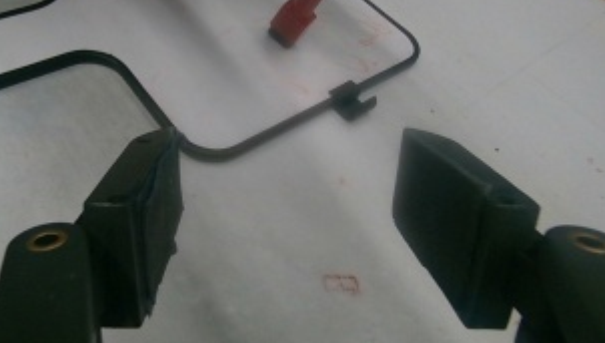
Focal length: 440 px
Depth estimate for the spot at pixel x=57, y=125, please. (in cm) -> ~16.9 cm
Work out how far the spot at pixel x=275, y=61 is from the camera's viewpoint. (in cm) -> ~22.0 cm
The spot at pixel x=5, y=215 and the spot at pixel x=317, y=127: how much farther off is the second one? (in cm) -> ~6.3 cm
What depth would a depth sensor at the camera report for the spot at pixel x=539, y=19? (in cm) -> ~32.4 cm
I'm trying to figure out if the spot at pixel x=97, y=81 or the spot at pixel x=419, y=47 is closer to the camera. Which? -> The spot at pixel x=97, y=81
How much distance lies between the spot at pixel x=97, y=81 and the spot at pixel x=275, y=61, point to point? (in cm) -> ~8.7 cm
